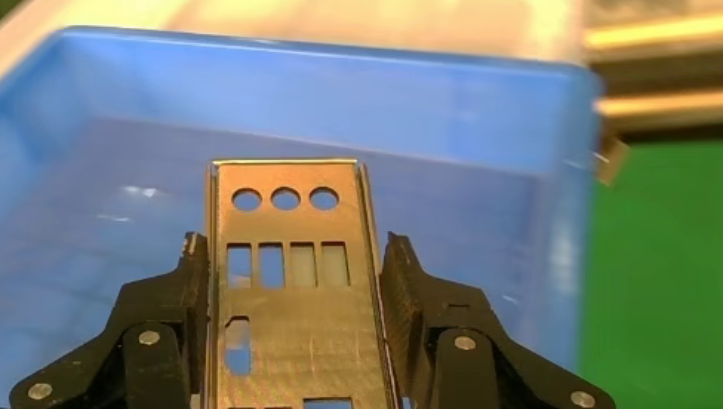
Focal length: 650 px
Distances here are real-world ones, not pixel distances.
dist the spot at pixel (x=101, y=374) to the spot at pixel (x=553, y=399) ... 7.7 centimetres
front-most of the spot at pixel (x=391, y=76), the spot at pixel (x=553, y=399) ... The spot at pixel (x=553, y=399)
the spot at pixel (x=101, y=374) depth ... 10.7 centimetres
